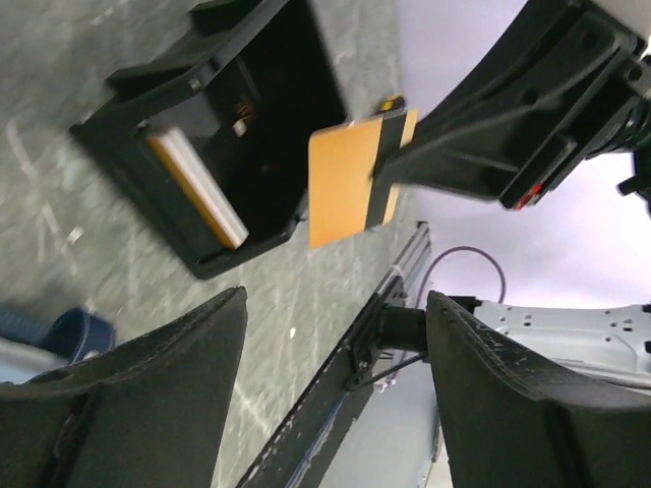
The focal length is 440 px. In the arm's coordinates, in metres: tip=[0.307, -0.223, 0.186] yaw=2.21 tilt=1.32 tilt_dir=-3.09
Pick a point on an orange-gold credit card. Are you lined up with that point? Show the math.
Orange-gold credit card: at (352, 200)
Going straight down, the gripper lands at: (35, 284)
Offset right in the image ≈ 0.072 m
Offset up in the image ≈ 0.045 m
Image right, in the arm's axes = (cos(yaw), sin(yaw)) = (cos(2.21), sin(2.21)) = (-0.597, 0.803)
Image up, in the arm's axes = (-sin(yaw), cos(yaw)) = (-0.803, -0.597)
Move = offset right × image right + offset up × image up = 0.072 × (-0.597, 0.803) + 0.045 × (-0.803, -0.597) = (-0.079, 0.031) m
New position = tip + move = (0.307, -0.223) + (-0.079, 0.031) = (0.228, -0.192) m
Distance to move = √((-0.079)² + 0.031²) = 0.085 m
Lined up (within 0.02 m)? 0.085 ≥ 0.02, so no
